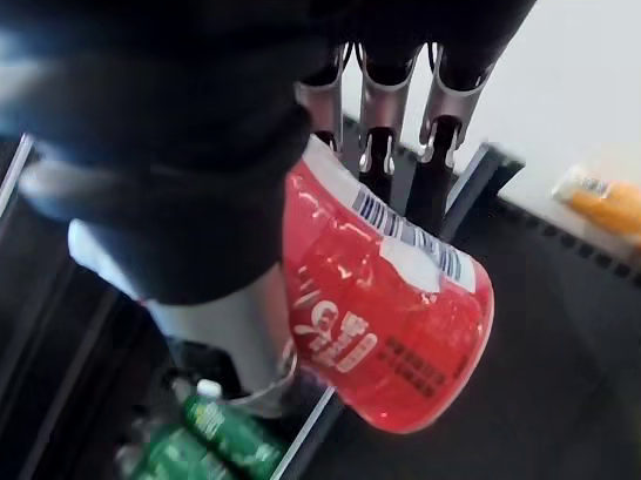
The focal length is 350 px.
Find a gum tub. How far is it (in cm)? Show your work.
Position in the image: (390, 328)
Edges: (307, 369), (415, 227)
Size in pixels = √((415 − 307)² + (369 − 227)²) = 178 px
Real size ≈ 5.1 cm
Depth = focal length × real size ÷ size in pixels = 350 × 5.1 ÷ 178 = 10.0 cm
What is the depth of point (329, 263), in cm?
9.0
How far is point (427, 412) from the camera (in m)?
0.096
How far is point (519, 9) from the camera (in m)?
0.076
